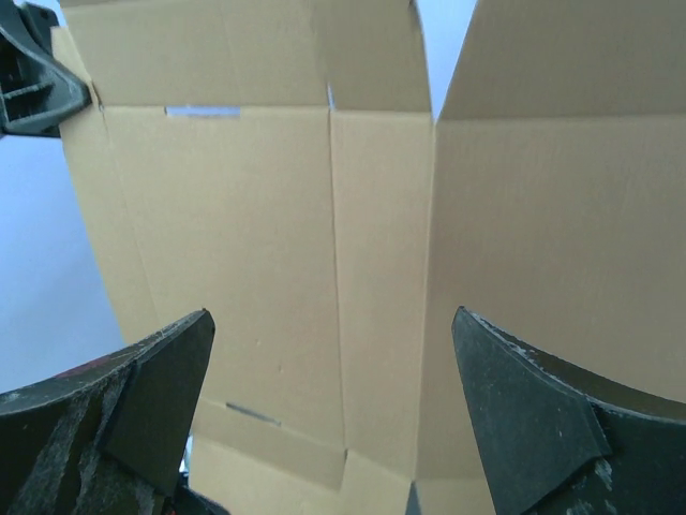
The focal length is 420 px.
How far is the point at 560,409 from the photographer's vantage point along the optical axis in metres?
0.079

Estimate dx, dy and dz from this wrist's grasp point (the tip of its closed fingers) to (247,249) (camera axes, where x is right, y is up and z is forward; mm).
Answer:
(-62, 28, 137)

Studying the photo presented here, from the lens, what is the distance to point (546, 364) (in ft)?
0.315

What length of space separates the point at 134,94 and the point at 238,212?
107mm

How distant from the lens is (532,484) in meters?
0.090

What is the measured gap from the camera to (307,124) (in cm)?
22.6

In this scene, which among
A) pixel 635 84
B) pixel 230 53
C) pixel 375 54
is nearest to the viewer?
pixel 635 84

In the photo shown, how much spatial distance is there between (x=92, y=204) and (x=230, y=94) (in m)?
0.185

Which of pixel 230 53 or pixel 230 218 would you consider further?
pixel 230 218

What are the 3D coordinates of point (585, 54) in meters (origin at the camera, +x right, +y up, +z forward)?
(0.103, 0.088, 0.177)

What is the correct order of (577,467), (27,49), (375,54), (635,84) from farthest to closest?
(27,49) → (375,54) → (635,84) → (577,467)

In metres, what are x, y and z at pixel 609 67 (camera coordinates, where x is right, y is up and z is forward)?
(0.112, 0.081, 0.174)

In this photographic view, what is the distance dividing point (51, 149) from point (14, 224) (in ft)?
0.492

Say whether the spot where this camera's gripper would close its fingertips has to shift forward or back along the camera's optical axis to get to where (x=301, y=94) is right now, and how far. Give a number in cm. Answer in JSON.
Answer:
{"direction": "forward", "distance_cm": 7.0}

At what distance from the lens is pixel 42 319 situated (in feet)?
2.484

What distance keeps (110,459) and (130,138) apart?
0.887ft

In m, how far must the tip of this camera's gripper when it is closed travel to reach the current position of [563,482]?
0.087

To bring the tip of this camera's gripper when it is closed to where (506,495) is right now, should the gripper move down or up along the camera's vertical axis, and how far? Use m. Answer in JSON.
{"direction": "down", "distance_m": 0.038}

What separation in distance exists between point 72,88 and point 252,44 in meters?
0.158

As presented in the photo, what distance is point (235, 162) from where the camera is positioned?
0.845 feet

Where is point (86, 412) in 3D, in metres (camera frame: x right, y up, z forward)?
(-0.046, -0.027, 0.074)

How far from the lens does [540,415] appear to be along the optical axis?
86 mm

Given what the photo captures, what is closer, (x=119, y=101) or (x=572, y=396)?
(x=572, y=396)

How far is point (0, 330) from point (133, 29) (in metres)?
0.703

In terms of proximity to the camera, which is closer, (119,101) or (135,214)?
(119,101)

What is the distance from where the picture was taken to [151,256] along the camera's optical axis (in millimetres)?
341

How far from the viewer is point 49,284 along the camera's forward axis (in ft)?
2.503
